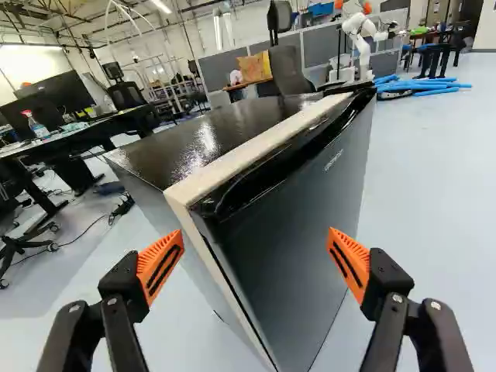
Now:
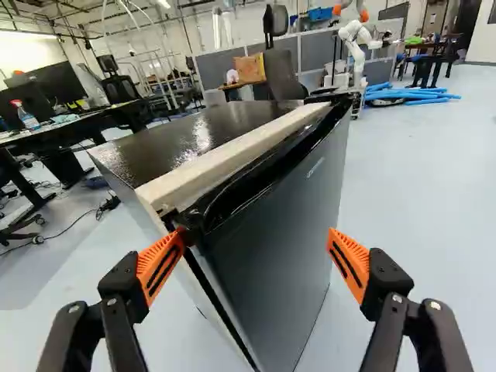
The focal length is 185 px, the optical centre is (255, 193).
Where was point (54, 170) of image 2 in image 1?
[66, 178]
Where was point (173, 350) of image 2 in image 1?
[192, 356]
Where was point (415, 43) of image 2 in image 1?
[420, 33]
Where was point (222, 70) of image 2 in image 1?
[225, 72]
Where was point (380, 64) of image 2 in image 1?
[386, 56]
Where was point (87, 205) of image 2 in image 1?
[100, 211]
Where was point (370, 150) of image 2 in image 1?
[381, 144]
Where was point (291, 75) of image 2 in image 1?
[296, 71]
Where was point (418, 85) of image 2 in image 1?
[426, 76]
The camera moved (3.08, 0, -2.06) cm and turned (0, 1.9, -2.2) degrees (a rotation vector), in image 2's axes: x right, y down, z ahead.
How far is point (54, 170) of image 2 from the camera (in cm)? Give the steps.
Same point in image 1: (66, 178)
Lens distortion: too large to triangulate
Depth by eye ≈ 249.6 cm
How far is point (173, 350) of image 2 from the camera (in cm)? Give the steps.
Same point in image 1: (192, 356)
Lens distortion: small
With the camera's turn undone = (192, 356) rotated by (0, -1.9, 2.2) degrees = (179, 355)
Shift in x = 179 - 173 = 6 px, too small to triangulate
Depth by eye ≈ 75.3 cm
